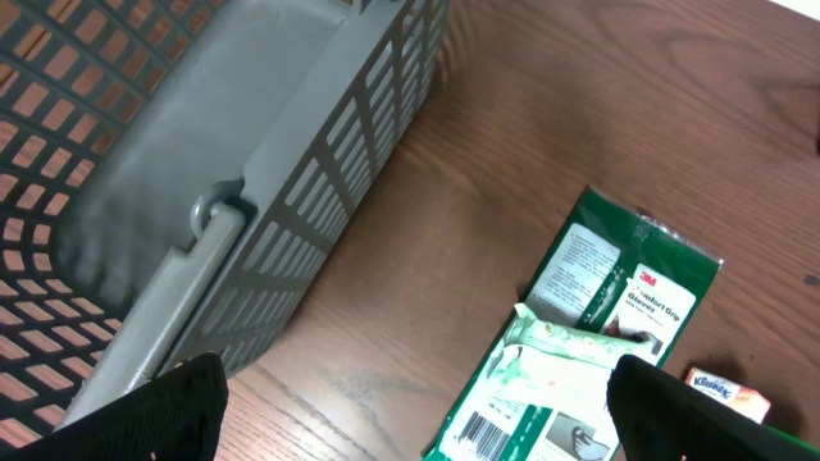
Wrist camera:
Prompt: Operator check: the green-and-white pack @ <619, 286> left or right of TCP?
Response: right

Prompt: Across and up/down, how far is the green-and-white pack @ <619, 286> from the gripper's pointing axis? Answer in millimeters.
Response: right by 188 mm; down by 140 mm

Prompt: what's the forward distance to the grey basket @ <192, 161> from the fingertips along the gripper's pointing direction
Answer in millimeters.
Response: about 320 mm

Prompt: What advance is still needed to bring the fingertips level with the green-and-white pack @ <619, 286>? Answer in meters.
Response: about 0.248 m

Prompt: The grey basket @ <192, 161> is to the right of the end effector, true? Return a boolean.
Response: false

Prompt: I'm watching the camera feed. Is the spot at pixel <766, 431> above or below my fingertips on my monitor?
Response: below

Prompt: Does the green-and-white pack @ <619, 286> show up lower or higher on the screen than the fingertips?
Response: higher

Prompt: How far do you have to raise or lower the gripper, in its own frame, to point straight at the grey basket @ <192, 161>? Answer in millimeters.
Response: down by 45 mm

